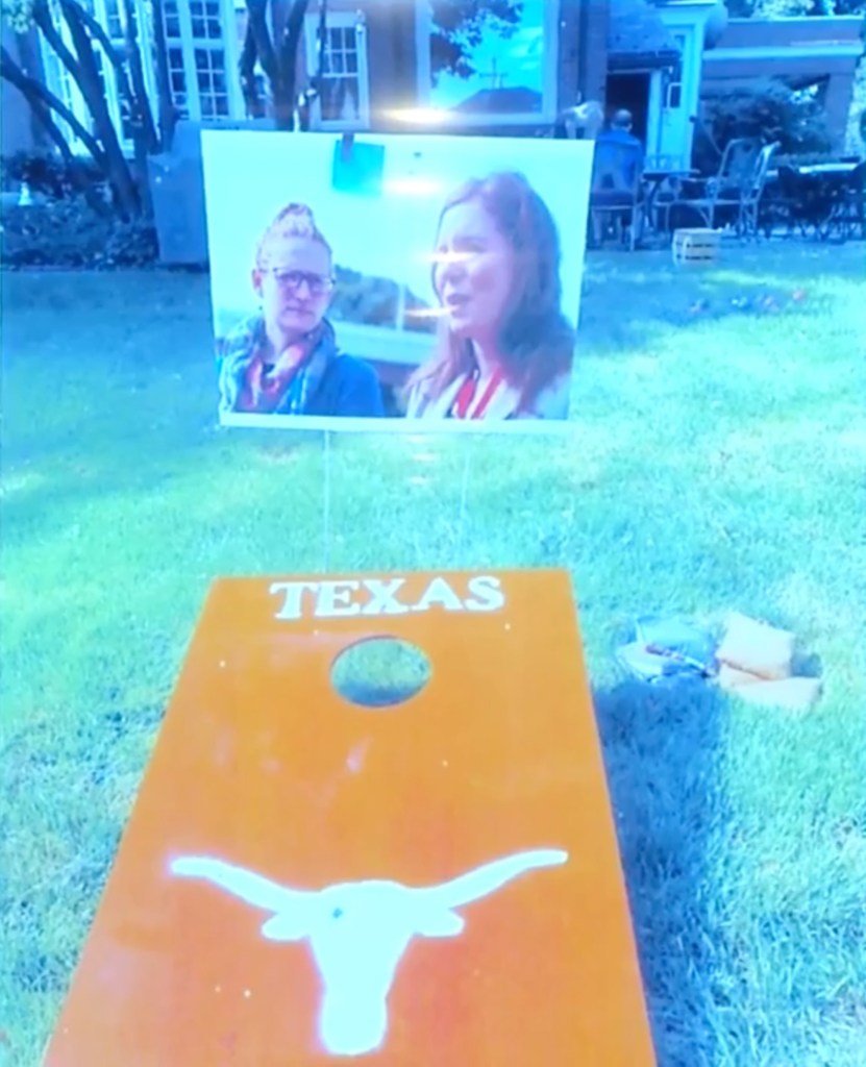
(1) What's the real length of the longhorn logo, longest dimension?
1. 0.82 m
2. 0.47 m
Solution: 2.
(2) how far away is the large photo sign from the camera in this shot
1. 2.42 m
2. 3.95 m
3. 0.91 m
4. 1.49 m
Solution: 1.
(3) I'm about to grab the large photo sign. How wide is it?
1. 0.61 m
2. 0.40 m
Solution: 1.
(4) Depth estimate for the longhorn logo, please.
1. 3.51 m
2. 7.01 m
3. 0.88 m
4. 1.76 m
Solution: 4.
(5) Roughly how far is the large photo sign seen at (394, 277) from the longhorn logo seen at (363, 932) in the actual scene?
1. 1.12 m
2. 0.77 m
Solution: 1.
